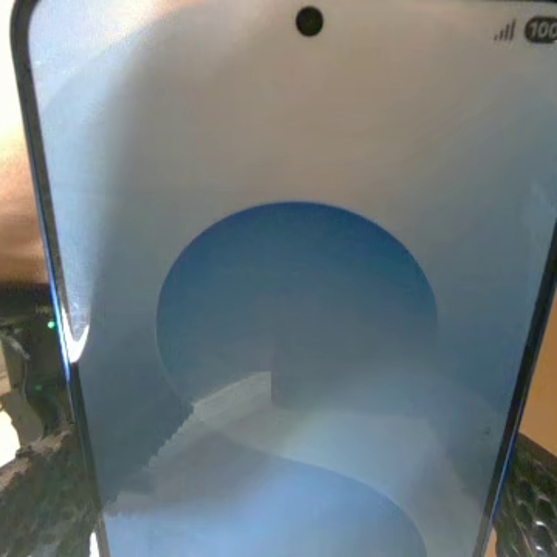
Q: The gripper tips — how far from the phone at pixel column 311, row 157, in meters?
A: roughly 0.057 m
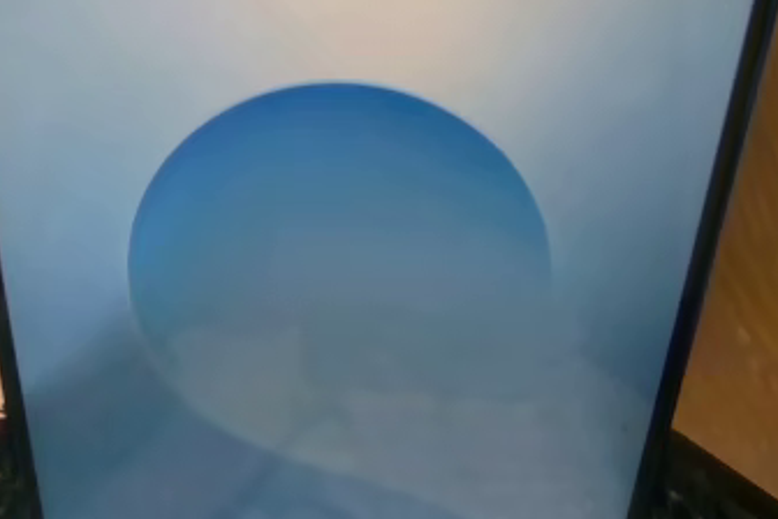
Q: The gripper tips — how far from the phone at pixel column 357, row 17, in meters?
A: roughly 0.057 m
